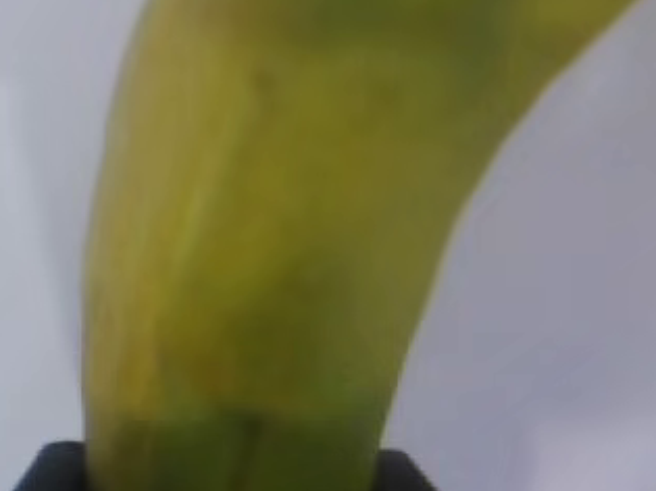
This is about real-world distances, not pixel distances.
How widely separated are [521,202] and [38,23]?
0.11 m

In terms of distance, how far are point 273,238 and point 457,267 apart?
0.14 meters

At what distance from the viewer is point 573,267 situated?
0.23 m

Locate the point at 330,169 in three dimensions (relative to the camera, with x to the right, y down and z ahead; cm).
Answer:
(0.0, -0.6, 8.8)

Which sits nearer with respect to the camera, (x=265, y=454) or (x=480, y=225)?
(x=265, y=454)

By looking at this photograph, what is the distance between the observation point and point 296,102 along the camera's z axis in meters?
0.09

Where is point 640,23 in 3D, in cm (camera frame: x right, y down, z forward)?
(6.3, -4.5, 21.8)

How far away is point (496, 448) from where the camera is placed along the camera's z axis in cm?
23.8

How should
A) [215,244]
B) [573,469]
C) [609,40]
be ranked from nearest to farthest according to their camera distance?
1. [215,244]
2. [609,40]
3. [573,469]

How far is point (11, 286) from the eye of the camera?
0.652ft

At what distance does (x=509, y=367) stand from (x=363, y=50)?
0.16 meters

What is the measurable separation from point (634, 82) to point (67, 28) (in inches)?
4.58

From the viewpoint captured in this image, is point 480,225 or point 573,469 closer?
point 480,225

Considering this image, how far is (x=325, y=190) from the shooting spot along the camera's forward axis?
8.8cm

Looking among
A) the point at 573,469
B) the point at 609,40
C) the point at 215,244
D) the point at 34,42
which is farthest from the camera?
the point at 573,469

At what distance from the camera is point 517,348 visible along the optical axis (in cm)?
23.2

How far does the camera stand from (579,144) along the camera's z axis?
22.2 cm

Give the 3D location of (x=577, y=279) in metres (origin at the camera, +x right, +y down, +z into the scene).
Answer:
(0.054, 0.008, 0.231)

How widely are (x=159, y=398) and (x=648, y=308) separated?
6.70 inches

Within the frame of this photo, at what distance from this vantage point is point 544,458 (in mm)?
242

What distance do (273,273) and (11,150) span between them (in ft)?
0.39

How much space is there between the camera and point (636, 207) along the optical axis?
23.0 cm
